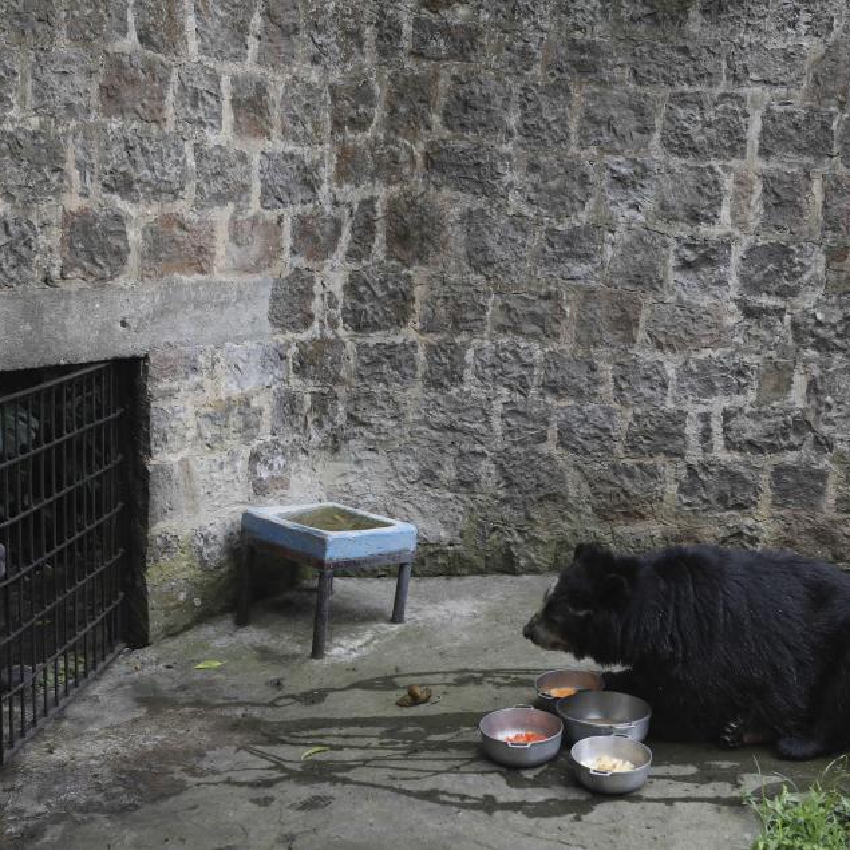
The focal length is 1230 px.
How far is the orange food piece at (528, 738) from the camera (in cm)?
463.7
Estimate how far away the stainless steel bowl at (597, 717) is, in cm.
474.2
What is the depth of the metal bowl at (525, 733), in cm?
459.8
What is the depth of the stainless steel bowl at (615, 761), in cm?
434.0
